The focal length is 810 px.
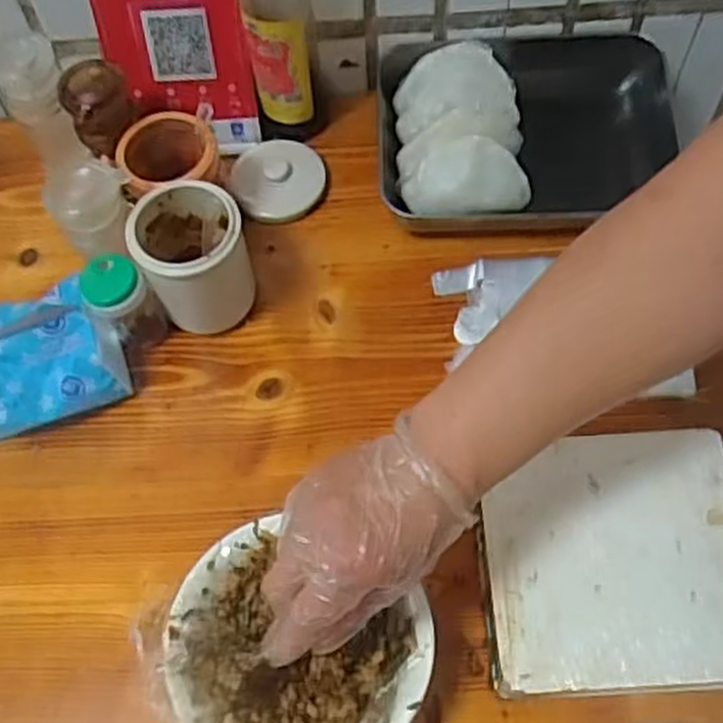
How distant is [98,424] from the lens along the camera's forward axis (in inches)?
25.67

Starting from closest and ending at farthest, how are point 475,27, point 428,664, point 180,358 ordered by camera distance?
point 428,664
point 180,358
point 475,27

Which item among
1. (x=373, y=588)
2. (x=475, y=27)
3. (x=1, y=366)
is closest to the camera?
(x=373, y=588)

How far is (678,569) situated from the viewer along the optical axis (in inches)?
21.00

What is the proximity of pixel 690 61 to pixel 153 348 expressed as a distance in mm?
561

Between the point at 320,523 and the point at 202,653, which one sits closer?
the point at 320,523

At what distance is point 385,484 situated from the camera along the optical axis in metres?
0.427

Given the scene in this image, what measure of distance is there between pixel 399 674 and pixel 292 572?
129 mm

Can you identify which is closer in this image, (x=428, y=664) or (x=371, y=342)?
(x=428, y=664)

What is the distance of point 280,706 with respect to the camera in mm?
495

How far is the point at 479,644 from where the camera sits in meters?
0.550

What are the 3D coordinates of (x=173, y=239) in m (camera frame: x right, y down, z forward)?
(-0.156, -0.097, 0.687)

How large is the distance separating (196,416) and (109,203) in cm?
17.4

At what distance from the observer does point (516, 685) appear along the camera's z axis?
495 mm

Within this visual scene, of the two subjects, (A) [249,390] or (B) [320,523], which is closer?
(B) [320,523]

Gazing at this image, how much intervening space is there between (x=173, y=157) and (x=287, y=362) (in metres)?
0.198

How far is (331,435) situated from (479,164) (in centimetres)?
26.3

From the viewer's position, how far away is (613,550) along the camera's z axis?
1.771 feet

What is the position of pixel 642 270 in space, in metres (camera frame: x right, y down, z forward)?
(0.130, -0.040, 0.380)

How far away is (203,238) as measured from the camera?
68.5 cm

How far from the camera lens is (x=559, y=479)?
56.0 centimetres

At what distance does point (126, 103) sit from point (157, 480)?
0.995ft

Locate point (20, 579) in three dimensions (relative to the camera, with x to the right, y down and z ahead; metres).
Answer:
(-0.256, 0.166, 0.590)
